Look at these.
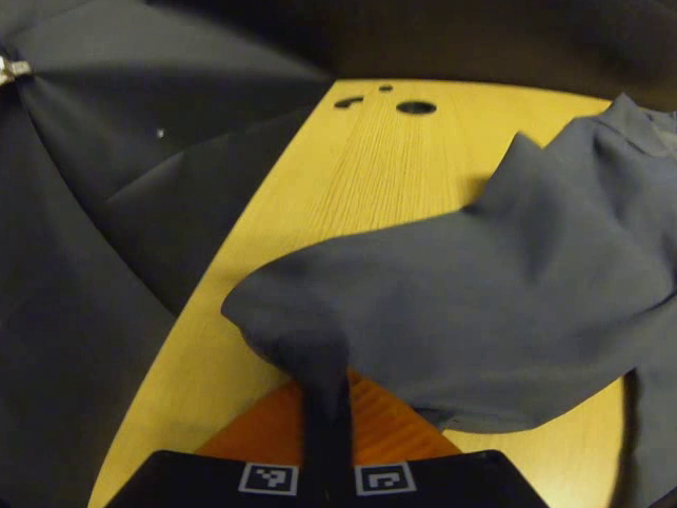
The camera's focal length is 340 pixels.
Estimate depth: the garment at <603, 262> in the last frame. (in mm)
178 millimeters
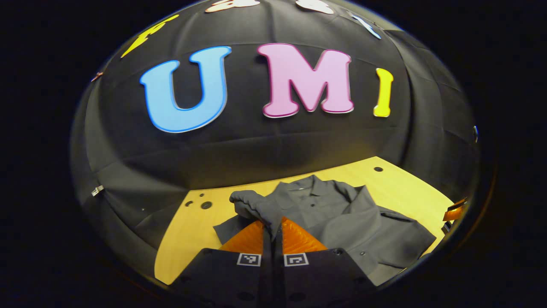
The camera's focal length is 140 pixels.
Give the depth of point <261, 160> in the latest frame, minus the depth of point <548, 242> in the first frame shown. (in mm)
347 millimeters
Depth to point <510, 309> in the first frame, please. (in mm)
179 millimeters
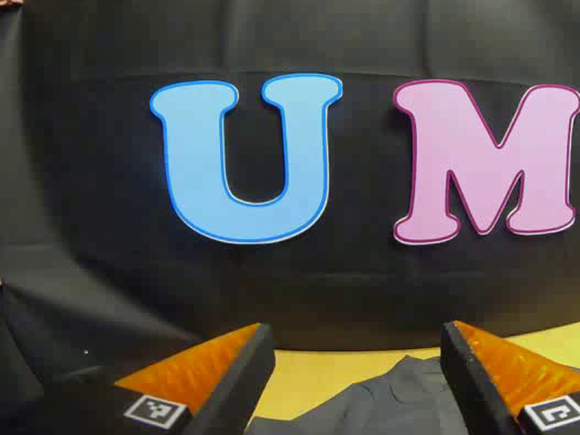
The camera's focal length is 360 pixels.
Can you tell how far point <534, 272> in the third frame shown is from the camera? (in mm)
571 millimeters
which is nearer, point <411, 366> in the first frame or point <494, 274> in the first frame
Point <411, 366> in the first frame
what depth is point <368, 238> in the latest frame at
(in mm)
596 millimeters
